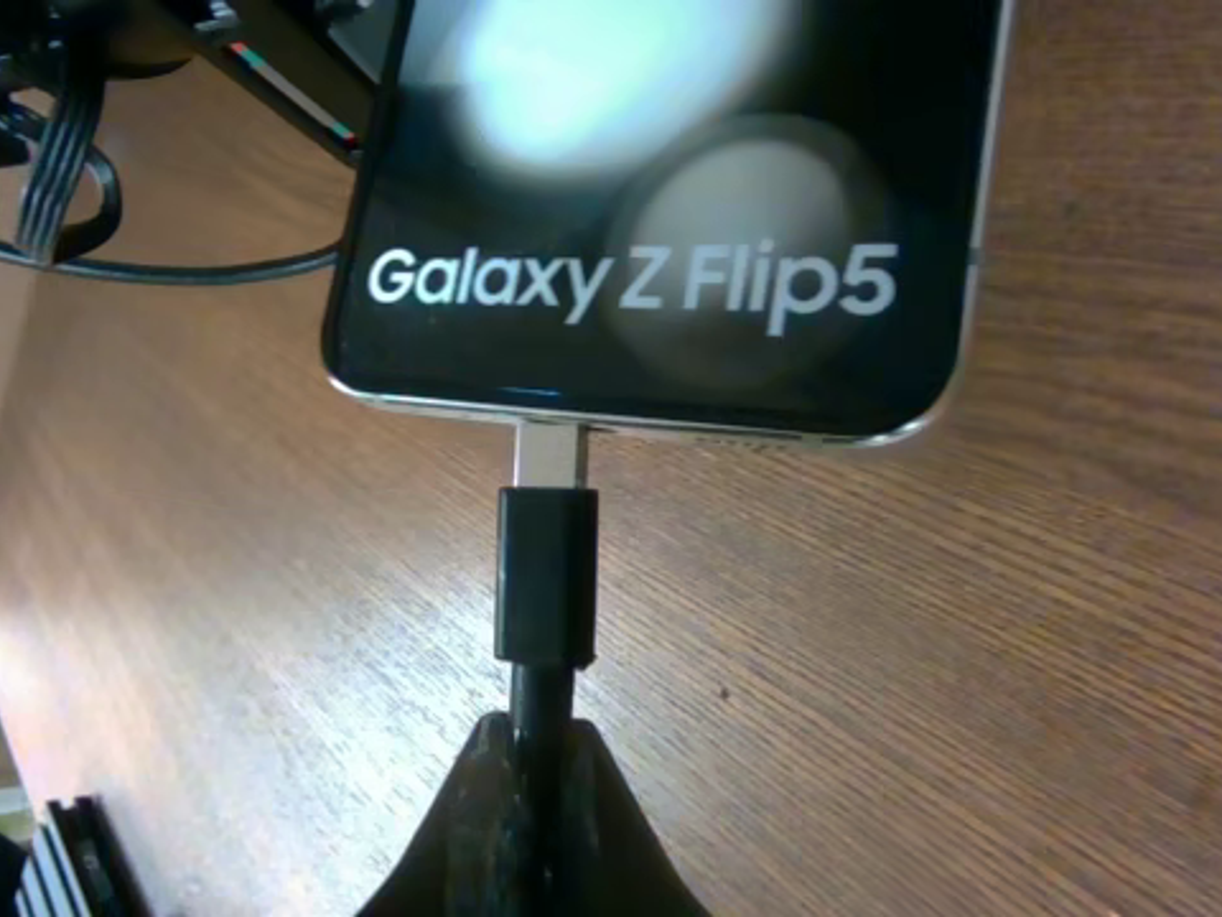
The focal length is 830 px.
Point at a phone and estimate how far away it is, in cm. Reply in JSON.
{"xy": [663, 245], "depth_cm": 8.7}
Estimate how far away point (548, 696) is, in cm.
8.8
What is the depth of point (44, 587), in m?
0.518
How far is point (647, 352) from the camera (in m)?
0.086
